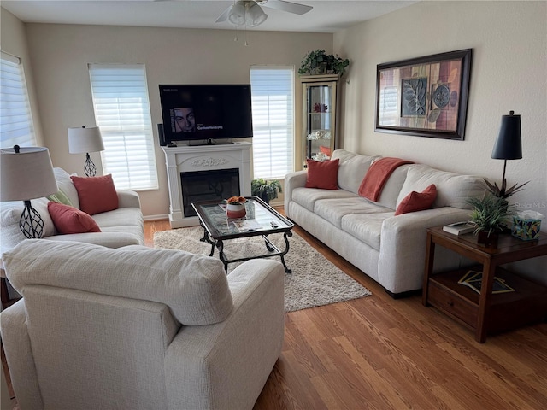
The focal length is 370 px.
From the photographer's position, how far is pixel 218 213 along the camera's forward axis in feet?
12.0

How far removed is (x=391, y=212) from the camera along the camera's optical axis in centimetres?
366

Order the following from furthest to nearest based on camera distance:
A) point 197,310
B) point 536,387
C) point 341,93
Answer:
point 341,93
point 536,387
point 197,310

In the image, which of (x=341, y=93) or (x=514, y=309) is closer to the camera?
(x=514, y=309)

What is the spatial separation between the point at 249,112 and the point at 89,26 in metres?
2.16

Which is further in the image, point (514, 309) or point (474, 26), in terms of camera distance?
point (474, 26)

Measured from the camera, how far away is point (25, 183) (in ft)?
6.97

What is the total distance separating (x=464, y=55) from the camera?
329 cm

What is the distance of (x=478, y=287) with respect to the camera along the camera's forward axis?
2600 mm

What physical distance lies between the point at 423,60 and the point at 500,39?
0.85m

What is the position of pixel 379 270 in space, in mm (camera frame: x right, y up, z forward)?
(859, -528, 3006)

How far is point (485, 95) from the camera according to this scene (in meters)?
3.17

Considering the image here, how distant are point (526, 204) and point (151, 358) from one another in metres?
2.91

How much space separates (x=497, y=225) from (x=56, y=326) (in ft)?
8.37

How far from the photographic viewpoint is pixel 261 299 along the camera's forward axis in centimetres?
175

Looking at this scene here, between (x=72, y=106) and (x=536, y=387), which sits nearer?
(x=536, y=387)

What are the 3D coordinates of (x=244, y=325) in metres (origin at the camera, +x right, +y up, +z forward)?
(-0.12, -0.51, 1.58)

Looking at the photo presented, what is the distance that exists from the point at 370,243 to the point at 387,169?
3.54ft

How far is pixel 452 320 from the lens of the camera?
266cm

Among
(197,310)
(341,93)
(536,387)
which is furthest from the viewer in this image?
(341,93)

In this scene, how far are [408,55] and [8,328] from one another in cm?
416

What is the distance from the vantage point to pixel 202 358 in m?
1.29

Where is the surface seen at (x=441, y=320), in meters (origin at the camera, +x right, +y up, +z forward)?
(1.20, -0.83, 2.66)
